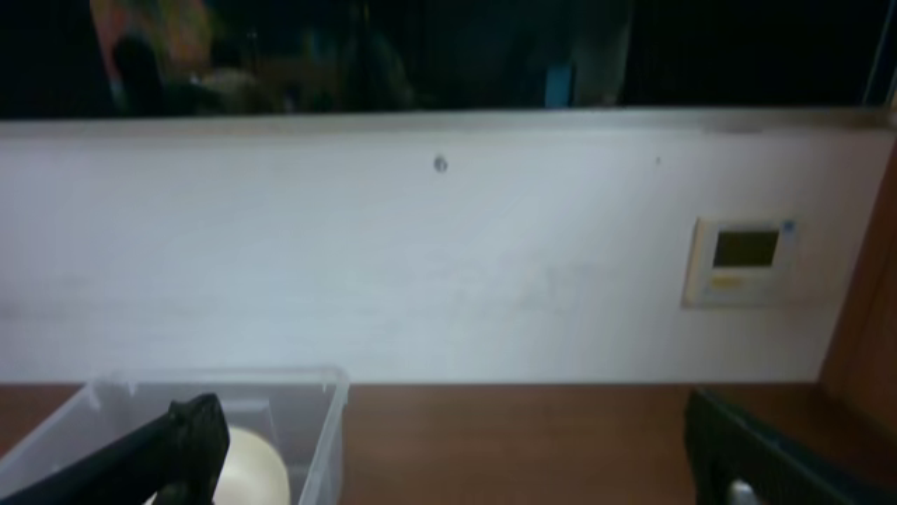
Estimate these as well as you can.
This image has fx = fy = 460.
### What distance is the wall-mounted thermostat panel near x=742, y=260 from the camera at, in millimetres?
616

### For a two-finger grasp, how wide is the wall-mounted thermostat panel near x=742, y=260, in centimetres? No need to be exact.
14

